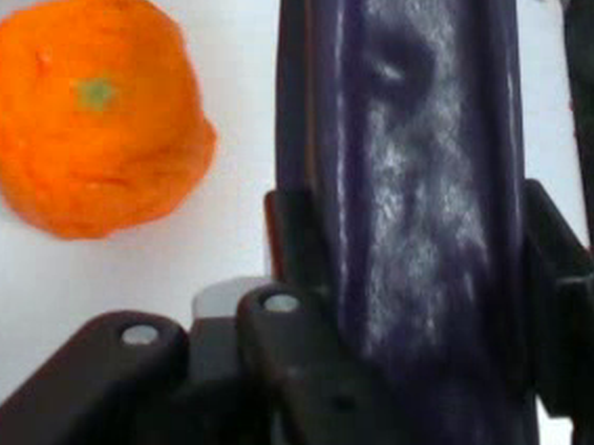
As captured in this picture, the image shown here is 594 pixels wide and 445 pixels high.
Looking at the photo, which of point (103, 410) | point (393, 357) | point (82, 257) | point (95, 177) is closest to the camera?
point (103, 410)

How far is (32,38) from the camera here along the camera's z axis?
0.946 ft

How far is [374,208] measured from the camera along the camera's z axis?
173mm

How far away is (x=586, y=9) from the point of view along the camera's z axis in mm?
868

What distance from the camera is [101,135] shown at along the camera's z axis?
287 mm

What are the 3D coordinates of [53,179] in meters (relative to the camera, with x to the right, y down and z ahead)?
(-0.055, -0.010, 0.286)

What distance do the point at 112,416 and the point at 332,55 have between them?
0.065 meters

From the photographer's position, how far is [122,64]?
11.44 inches

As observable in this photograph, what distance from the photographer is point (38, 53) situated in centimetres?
28.8

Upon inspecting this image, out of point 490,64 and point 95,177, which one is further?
point 95,177

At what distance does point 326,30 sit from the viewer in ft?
0.574

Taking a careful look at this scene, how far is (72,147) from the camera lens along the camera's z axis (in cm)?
28.5

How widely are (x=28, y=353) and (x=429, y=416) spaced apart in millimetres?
176

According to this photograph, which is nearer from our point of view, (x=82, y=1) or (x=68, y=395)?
(x=68, y=395)

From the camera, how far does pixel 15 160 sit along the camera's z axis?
0.285 metres

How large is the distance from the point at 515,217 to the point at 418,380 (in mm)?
26

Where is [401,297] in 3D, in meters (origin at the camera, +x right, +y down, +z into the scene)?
(0.014, 0.010, 0.172)

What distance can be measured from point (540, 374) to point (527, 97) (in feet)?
0.628

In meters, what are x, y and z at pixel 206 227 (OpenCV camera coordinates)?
(-0.024, 0.001, 0.334)

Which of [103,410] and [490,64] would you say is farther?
[490,64]

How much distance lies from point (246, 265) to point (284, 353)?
0.198 meters

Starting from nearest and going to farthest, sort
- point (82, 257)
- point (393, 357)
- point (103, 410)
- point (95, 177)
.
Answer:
point (103, 410)
point (393, 357)
point (95, 177)
point (82, 257)
